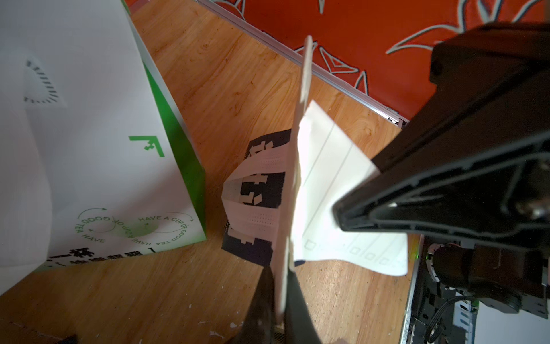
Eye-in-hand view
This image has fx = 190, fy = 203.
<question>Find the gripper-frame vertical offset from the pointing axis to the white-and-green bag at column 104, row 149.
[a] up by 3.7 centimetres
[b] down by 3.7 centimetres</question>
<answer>[a]</answer>
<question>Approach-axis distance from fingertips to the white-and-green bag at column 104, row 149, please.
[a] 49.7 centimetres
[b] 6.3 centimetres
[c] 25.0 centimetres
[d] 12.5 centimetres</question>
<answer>[b]</answer>
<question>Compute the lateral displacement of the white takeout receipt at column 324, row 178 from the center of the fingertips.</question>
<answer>Right by 2.0 centimetres</answer>
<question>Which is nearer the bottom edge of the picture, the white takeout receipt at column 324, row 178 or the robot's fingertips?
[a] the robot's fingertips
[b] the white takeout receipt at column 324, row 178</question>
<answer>[a]</answer>
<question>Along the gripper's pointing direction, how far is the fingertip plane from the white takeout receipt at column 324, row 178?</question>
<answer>0.9 centimetres</answer>
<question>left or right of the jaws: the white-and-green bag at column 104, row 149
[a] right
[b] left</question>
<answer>[b]</answer>
